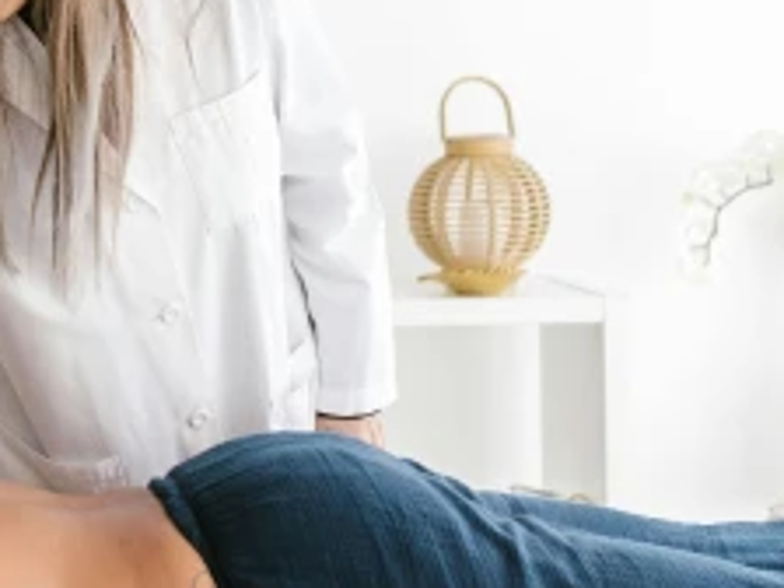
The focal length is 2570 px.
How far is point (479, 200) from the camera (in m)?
3.457
